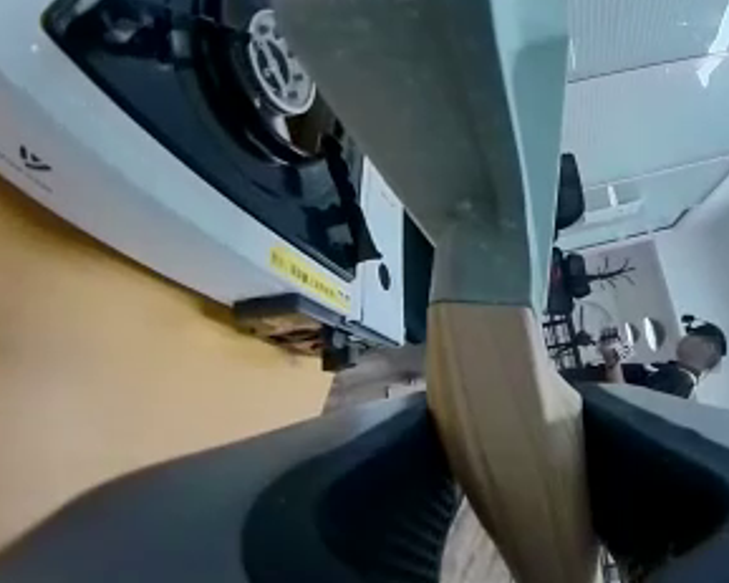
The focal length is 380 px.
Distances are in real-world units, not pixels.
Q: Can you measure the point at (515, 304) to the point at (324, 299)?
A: 6.6 inches.
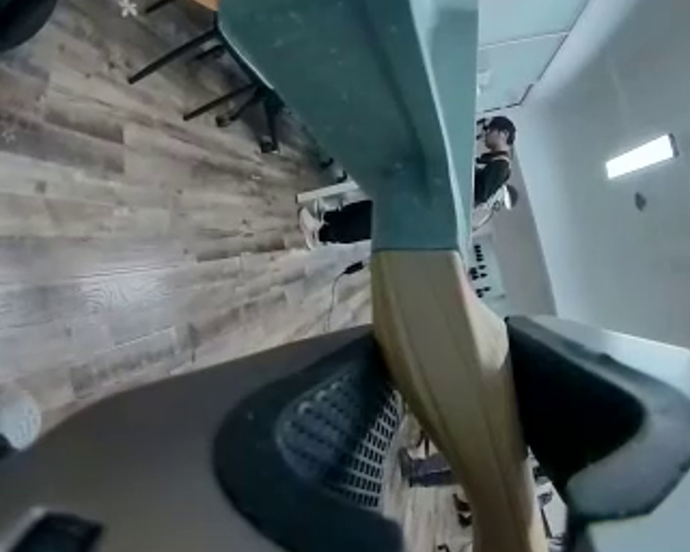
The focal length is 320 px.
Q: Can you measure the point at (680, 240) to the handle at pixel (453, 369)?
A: 154.9 inches.
